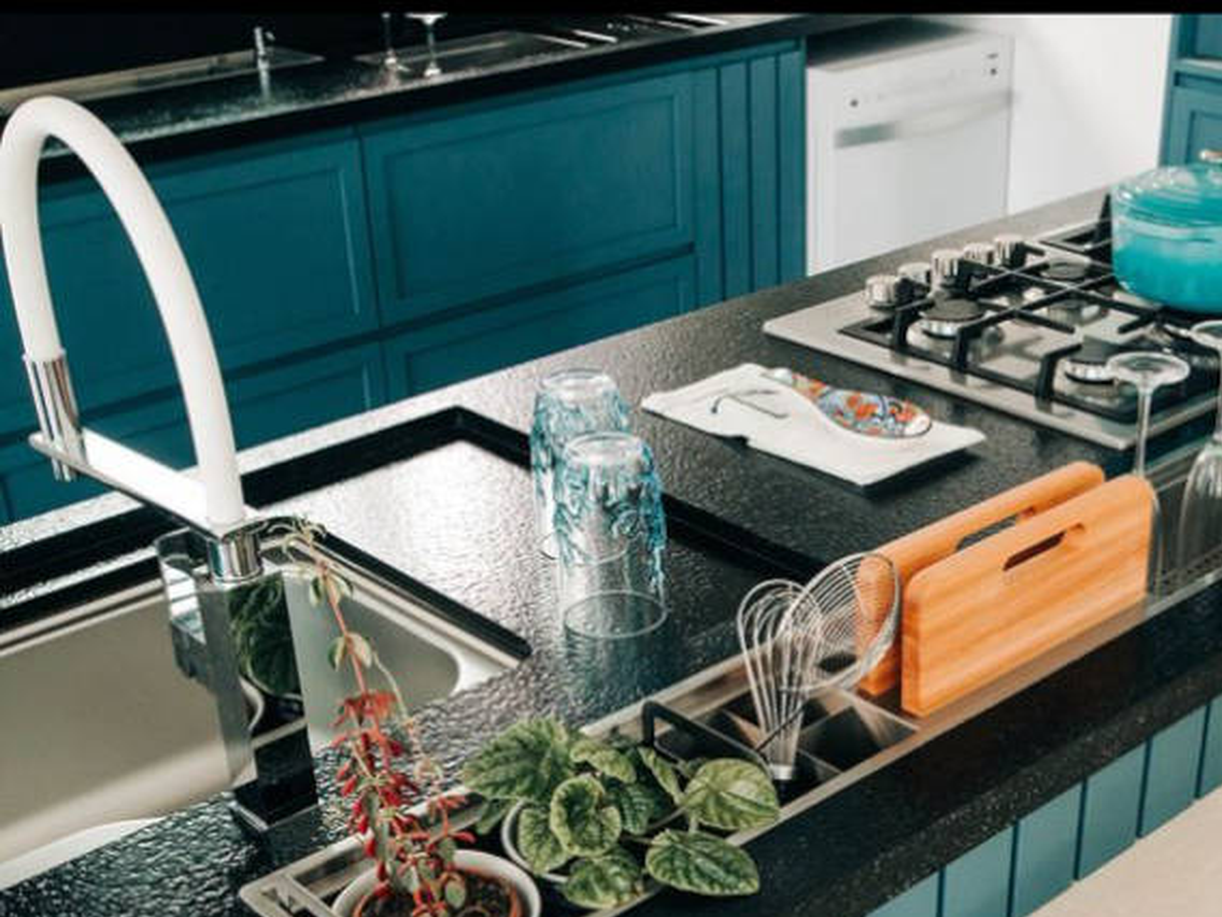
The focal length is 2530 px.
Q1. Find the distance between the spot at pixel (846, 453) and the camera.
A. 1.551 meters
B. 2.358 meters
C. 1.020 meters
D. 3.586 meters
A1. B

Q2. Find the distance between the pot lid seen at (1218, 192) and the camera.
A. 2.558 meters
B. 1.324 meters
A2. A

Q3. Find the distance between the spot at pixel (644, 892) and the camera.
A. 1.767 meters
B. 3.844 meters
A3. A

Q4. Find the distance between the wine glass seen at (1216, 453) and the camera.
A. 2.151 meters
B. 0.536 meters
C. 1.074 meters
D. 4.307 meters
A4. A

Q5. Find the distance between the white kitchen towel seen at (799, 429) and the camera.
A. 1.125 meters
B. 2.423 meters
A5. B

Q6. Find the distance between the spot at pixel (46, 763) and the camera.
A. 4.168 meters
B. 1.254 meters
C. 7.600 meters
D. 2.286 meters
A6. D

